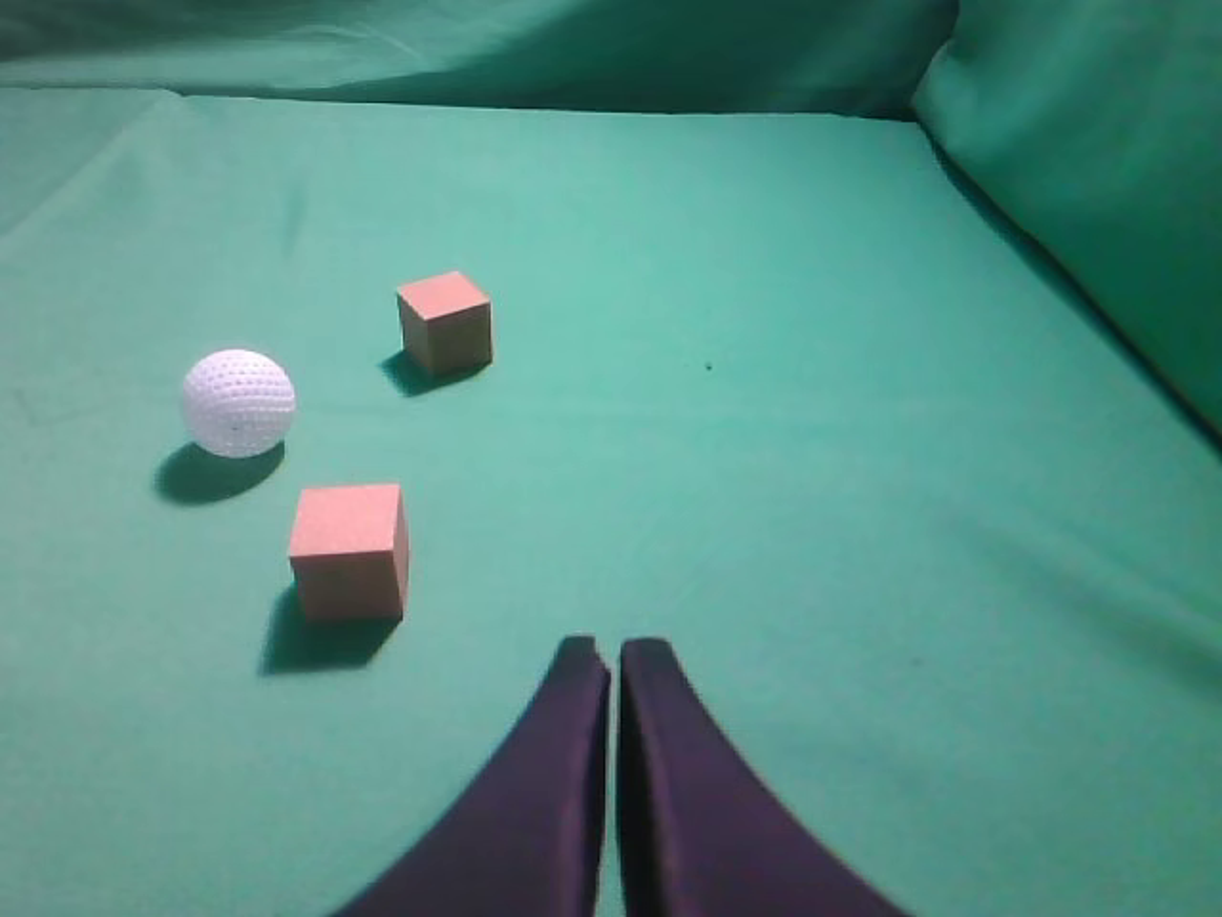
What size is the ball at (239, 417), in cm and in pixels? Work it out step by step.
Physical size ≈ 3.8 cm
Edge pixels: (239, 350), (239, 457)
Size in pixels = 457 - 350 = 107 px
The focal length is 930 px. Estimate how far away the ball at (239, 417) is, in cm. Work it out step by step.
Depth = focal length * physical size / size in pixels = 930 * 3.8 / 107 = 33.0 cm
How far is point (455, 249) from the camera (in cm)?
48.7
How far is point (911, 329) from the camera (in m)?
0.433
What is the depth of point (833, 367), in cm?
40.5
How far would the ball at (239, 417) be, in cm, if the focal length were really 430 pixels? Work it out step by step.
Depth = focal length * physical size / size in pixels = 430 * 3.8 / 107 = 15.3 cm
